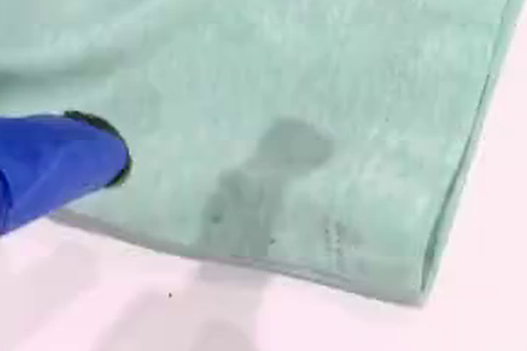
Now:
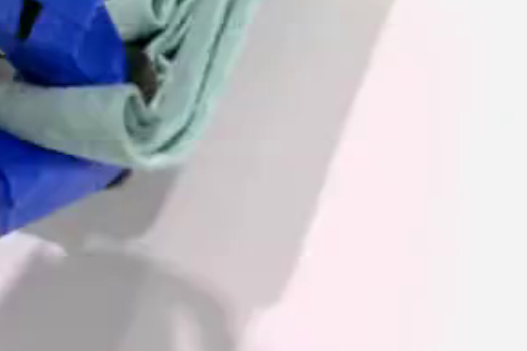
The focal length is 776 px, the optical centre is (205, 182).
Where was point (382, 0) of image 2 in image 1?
out of view
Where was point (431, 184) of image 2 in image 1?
out of view
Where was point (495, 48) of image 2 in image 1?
out of view
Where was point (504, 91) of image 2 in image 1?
out of view
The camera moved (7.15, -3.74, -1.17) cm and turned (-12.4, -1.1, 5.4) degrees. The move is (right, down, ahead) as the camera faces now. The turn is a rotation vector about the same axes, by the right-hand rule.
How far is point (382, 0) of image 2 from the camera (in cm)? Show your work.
In image 1: out of view, so can't triangulate
Estimated depth ≈ 13.0 cm
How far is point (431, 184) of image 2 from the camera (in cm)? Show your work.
In image 1: out of view, so can't triangulate
Estimated depth ≈ 12.3 cm
